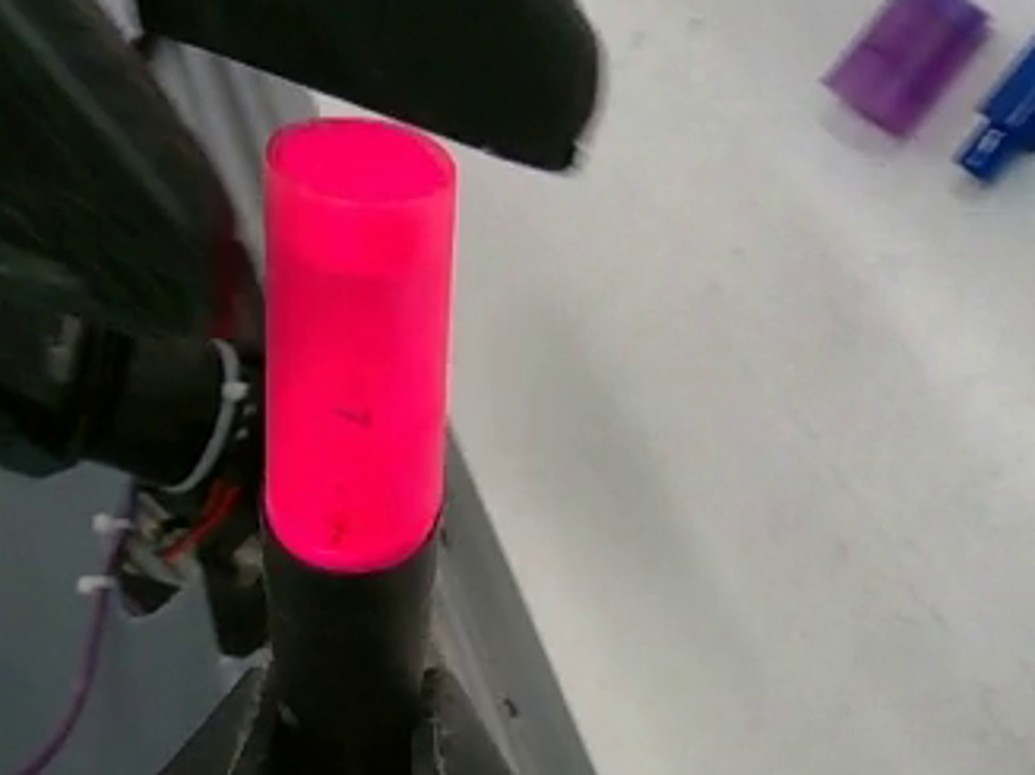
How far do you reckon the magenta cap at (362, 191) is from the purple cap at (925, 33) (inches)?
about 9.4 inches
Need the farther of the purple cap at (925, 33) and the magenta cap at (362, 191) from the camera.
the purple cap
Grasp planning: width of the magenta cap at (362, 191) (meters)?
about 0.015 meters
